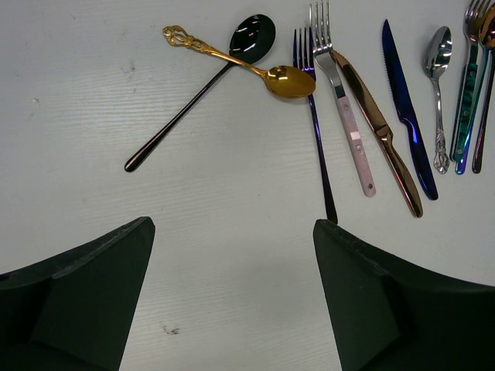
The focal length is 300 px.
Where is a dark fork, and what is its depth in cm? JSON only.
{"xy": [306, 63], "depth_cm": 32.2}
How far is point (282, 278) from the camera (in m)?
0.331
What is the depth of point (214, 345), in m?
0.322
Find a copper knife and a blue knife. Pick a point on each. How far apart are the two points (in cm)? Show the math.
Copper knife: at (384, 134), depth: about 34.0 cm
Blue knife: at (403, 102), depth: about 34.3 cm
Offset across the image: about 4.5 cm
Depth offset = 34.3 - 34.0 = 0.3 cm
Distance = sqrt(offset across the image^2 + depth offset^2) = sqrt(4.5^2 + 0.3^2) = 4.5 cm
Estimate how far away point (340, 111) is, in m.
0.330
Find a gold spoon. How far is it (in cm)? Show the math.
Location: (286, 81)
Opposite edges: (166, 38), (312, 91)
Apparent size = sqrt((312 - 166)^2 + (91 - 38)^2) = 155 px
Actual size: about 15.7 cm
Distance = focal length * actual size / apparent size = 300 * 15.7 / 155 = 30.4 cm
